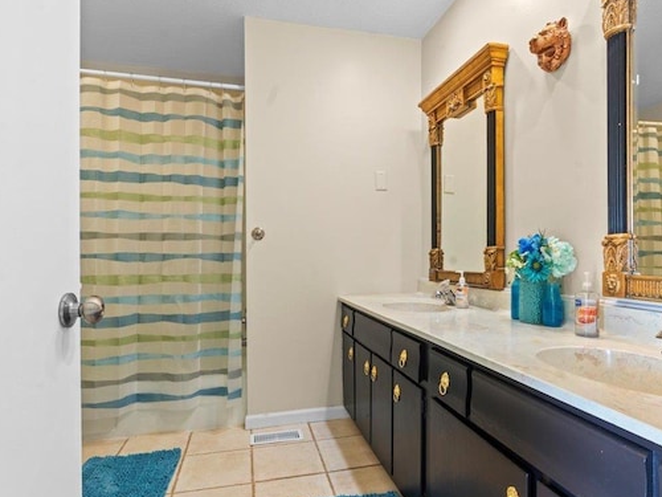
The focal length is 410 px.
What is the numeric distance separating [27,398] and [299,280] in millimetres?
1947

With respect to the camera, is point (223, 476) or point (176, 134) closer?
point (223, 476)

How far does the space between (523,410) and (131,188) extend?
7.75 ft

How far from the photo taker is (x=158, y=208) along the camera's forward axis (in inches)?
98.7

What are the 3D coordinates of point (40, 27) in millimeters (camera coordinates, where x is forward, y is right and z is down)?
(673, -451, -344)

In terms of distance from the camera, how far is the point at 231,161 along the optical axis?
2.60 meters

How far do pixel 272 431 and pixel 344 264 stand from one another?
109 cm

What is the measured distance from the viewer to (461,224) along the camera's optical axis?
7.27 ft

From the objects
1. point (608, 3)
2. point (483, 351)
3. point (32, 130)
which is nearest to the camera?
point (32, 130)

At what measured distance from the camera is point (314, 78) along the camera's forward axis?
259 centimetres

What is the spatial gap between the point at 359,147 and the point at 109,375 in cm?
203

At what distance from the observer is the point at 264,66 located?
251 centimetres

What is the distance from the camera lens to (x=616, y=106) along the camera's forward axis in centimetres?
125

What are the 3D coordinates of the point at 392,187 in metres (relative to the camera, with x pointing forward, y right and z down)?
(2.69, 0.41, -0.40)

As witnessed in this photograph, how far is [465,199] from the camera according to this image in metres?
2.18

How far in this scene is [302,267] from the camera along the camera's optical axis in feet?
8.38

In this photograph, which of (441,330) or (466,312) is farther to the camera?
(466,312)

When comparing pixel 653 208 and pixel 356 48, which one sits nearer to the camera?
pixel 653 208

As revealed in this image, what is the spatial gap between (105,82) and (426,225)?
82.6 inches

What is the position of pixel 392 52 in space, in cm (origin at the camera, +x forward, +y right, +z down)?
(270, 41, -128)

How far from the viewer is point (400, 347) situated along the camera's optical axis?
157cm

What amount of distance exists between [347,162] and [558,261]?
153 centimetres

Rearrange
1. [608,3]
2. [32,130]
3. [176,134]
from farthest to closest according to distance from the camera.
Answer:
[176,134]
[608,3]
[32,130]
